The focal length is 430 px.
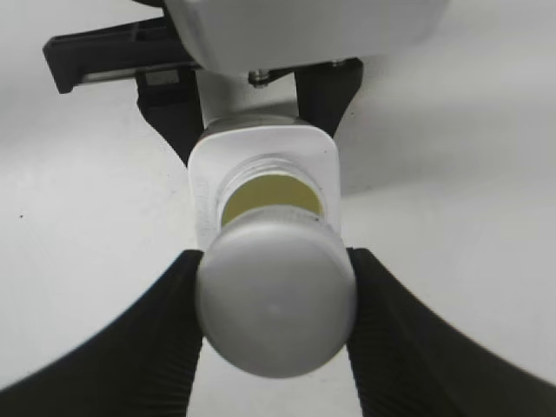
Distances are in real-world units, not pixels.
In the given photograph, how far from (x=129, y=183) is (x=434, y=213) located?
0.18 metres

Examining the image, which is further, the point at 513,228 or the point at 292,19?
the point at 513,228

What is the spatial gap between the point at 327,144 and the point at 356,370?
0.07 meters

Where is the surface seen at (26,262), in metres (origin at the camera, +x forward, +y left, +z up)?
(0.265, 0.156, -0.043)

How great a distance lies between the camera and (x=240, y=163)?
5.90 inches

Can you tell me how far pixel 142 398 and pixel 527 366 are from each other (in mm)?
298

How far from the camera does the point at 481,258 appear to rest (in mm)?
266

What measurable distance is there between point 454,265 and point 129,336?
235mm

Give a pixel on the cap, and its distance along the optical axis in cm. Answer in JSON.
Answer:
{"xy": [276, 300], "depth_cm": 9.2}

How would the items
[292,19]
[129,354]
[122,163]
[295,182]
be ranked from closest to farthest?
1. [129,354]
2. [292,19]
3. [295,182]
4. [122,163]

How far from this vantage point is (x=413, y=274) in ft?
0.88

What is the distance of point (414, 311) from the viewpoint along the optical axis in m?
0.09

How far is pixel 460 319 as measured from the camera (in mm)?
276

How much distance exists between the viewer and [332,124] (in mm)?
191

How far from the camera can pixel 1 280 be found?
0.27 meters

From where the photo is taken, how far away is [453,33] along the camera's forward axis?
0.23 metres

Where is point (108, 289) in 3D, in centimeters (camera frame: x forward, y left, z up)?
(27.0, 10.8, -6.1)

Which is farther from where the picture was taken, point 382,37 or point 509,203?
point 509,203
